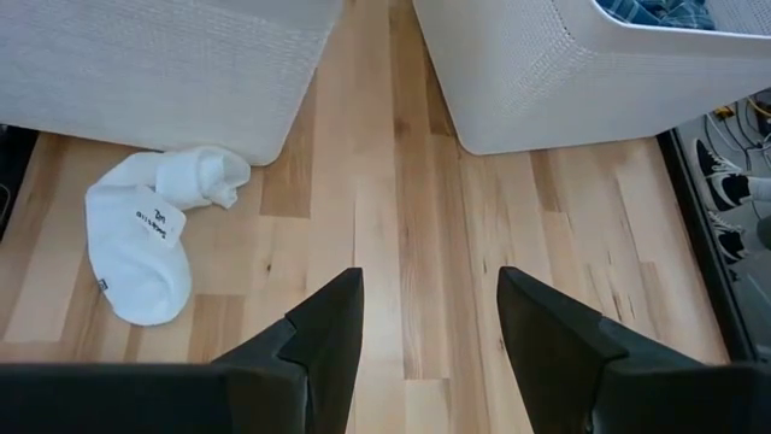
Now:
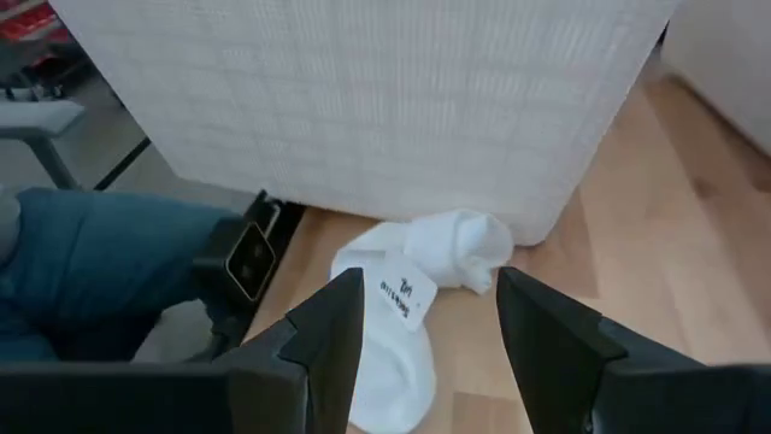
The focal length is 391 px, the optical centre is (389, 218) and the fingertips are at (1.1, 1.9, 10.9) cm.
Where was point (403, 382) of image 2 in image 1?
[165, 288]
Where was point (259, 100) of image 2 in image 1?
out of view
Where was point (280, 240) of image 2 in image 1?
[13, 168]
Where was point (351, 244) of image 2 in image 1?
[102, 180]
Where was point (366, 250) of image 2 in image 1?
[118, 185]
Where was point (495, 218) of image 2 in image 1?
[231, 153]
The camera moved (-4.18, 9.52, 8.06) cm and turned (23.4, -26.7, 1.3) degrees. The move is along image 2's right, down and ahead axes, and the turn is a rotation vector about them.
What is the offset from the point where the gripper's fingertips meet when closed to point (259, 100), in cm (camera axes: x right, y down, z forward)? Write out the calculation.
Match in image 1: out of view, so can't triangulate
Estimated depth ≈ 24.5 cm
Right of the camera = (x - centre x) × depth / focal length = (259 - 389) × 24.5 / 391 = -8.1 cm
Down from the camera = (y - centre y) × depth / focal length = (100 - 218) × 24.5 / 391 = -7.4 cm
Offset = (right, down, depth) - fingertips = (-8.1, -7.4, 24.5) - (1.1, 1.9, 10.9) = (-9.2, -9.3, 13.6) cm
Between the fingers? no
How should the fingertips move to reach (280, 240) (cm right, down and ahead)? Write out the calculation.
Match in image 1: (13, 168)
Lens distortion: small
With the camera's turn undone = (13, 168) rotated by (-23.4, 26.7, -1.3) degrees = (264, 331)
Shift in y = 331 - 240 = 91 px
Pixels from centre = 331 - 218 = 113 px
Depth = (focal length × move down - pixels from centre × move ahead) / shift = (391 × 9.52 - 113 × 8.06) / 91 = (3722.32 - 910.78) / 91 = 2811.54 / 91 = 30.9 cm
Right of the camera = (x - centre x) × depth / focal length = (280 - 389) × 30.9 / 391 = -8.6 cm
Down from the camera = (y - centre y) × depth / focal length = (240 - 218) × 30.9 / 391 = 1.7 cm
Offset = (right, down, depth) - fingertips = (-8.6, 1.7, 30.9) - (1.1, 1.9, 10.9) = (-9.7, -0.2, 20.0) cm
Between the fingers? no
